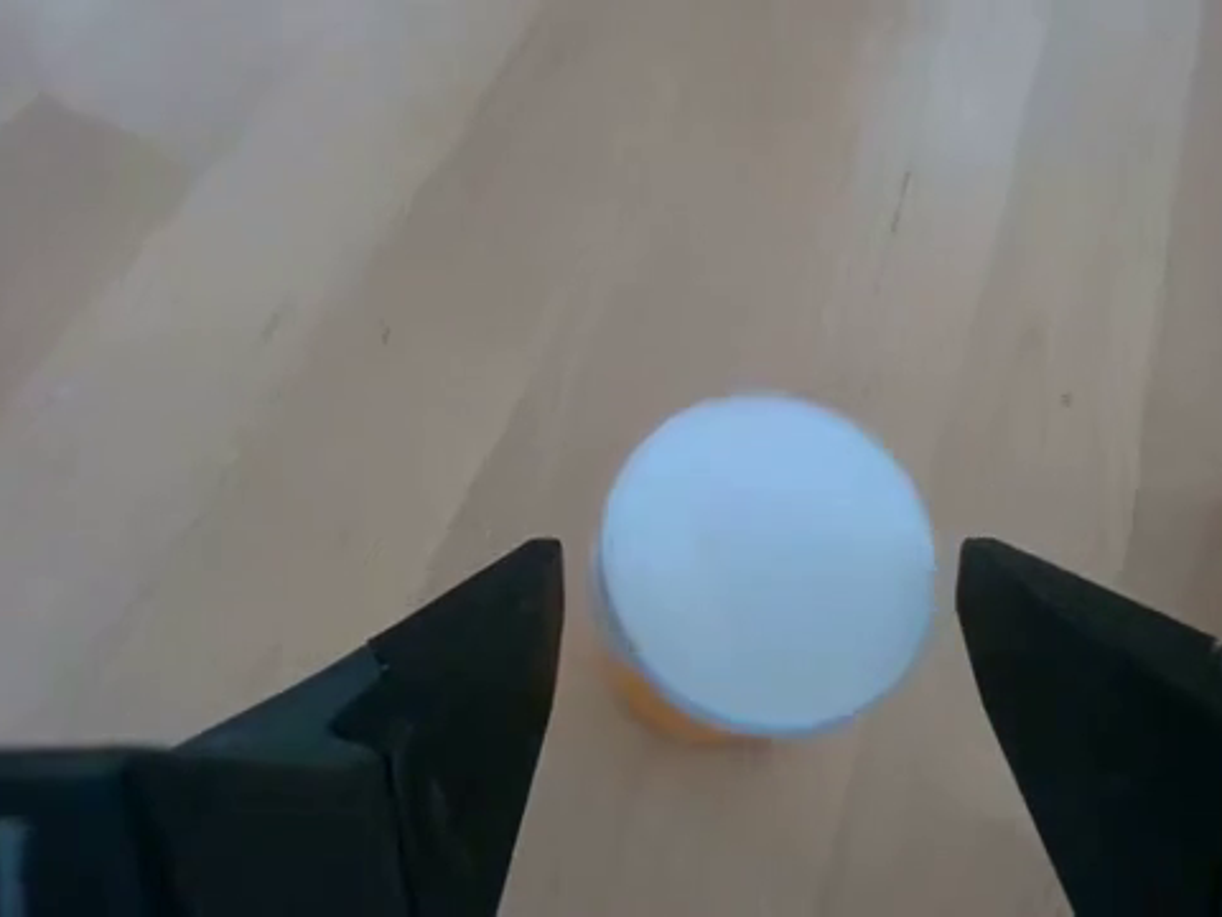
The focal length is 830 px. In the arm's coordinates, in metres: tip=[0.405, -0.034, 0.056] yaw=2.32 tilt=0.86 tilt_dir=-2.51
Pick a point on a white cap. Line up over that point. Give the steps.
White cap: at (767, 533)
Where the gripper would land: (765, 596)
Gap right in the image ≈ -0.001 m
Gap up in the image ≈ 0.006 m
Image right, in the arm's axes = (cos(yaw), sin(yaw)) = (cos(2.32), sin(2.32)) = (-0.681, 0.732)
Image up, in the arm's axes = (-sin(yaw), cos(yaw)) = (-0.732, -0.681)
Move = gap right * image right + gap up * image up = -0.001 * (-0.681, 0.732) + 0.006 * (-0.732, -0.681) = (-0.004, -0.005) m
Goal = tip + move = (0.405, -0.034) + (-0.004, -0.005) = (0.401, -0.039) m
Distance to move = sqrt((-0.004)^2 + (-0.005)^2) = 0.006 m
Lined up before moving (within 0.02 m)? 0.006 < 0.02, so yes
